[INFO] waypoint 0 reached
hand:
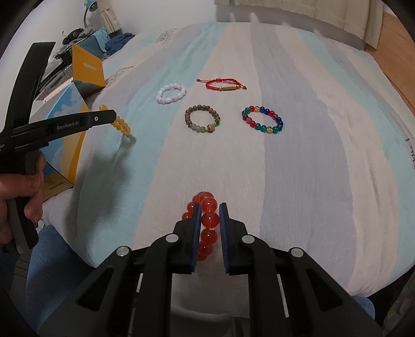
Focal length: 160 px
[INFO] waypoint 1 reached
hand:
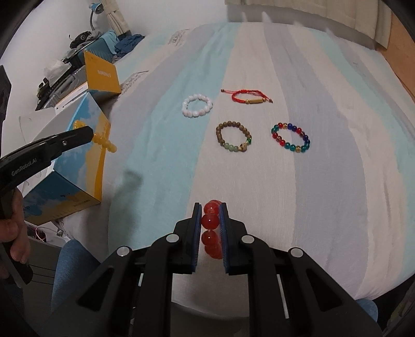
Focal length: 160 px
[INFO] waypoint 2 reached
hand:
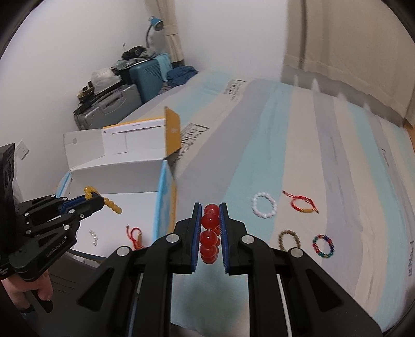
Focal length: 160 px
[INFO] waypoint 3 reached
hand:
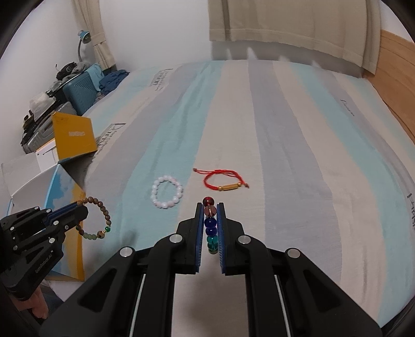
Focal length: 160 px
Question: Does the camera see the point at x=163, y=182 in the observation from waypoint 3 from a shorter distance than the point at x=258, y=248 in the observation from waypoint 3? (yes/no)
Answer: No

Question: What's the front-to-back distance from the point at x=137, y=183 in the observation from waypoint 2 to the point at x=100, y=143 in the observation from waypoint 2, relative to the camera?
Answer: By about 12.0 centimeters.

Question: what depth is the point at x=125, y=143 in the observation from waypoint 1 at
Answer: The point at x=125, y=143 in the observation from waypoint 1 sits about 29.9 centimeters away.

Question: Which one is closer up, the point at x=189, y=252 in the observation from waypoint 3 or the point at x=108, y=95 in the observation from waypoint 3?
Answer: Going with the point at x=189, y=252 in the observation from waypoint 3.

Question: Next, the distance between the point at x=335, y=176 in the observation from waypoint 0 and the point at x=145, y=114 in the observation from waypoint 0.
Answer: That's roughly 34.8 centimeters.

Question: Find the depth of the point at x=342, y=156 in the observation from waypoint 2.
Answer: About 49.1 centimeters.

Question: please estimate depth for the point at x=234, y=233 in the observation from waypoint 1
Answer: Roughly 8.0 centimeters.

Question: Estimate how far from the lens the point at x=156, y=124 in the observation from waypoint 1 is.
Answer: Its depth is about 31.0 centimeters.

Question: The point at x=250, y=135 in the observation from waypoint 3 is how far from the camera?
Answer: About 40.0 centimeters.

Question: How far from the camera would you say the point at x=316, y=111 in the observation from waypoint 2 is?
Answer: I'd say 70.9 centimeters.

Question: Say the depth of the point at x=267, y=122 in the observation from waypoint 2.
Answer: Maybe 66.0 centimeters.

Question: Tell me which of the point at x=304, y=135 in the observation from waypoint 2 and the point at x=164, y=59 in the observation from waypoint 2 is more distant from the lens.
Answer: It's the point at x=164, y=59 in the observation from waypoint 2.

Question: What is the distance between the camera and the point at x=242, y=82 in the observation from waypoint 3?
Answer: About 65.0 centimeters from the camera.

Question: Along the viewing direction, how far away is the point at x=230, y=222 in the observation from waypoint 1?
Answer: 8.9 centimeters from the camera.

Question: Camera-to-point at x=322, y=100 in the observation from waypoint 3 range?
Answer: Depth: 52.8 centimeters.

